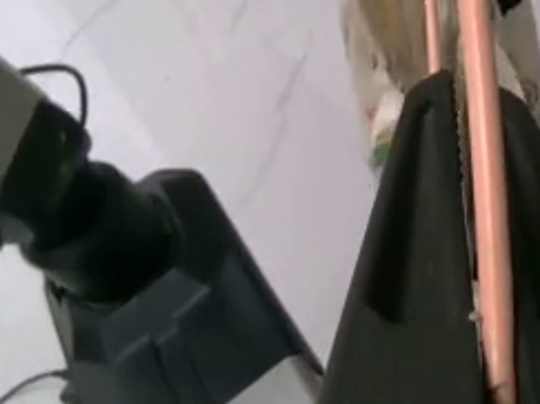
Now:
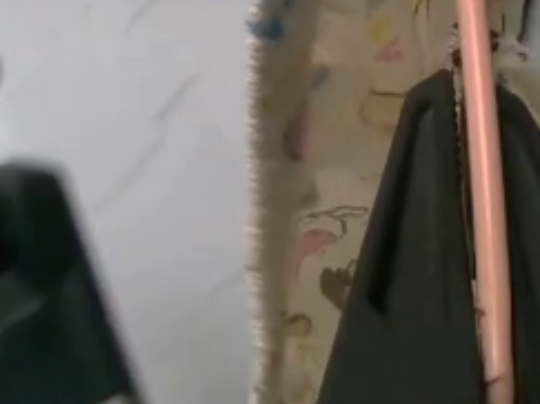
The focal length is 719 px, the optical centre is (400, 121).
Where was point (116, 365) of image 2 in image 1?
[282, 328]
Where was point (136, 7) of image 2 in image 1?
[237, 7]
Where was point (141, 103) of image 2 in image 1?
[261, 95]
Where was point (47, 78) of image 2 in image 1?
[175, 91]
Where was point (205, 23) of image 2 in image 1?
[302, 6]
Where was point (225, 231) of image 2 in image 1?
[363, 197]
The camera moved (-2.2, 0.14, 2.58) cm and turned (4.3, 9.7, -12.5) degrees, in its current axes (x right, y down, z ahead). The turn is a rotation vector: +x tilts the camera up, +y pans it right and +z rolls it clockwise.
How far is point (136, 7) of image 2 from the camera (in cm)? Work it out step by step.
In image 1: (237, 7)
Lens distortion: small
Without the rotation = (237, 7) rotated by (-4.3, -9.7, 12.5) degrees = (131, 10)
Disparity in x = 131 − 136 = -5 px, too small to triangulate
Estimated depth ≈ 188.8 cm
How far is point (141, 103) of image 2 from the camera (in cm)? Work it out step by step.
In image 1: (261, 95)
Lens distortion: small
Without the rotation = (261, 95) rotated by (-4.3, -9.7, 12.5) degrees = (134, 104)
Disparity in x = 134 − 141 = -7 px, too small to triangulate
Estimated depth ≈ 162.6 cm
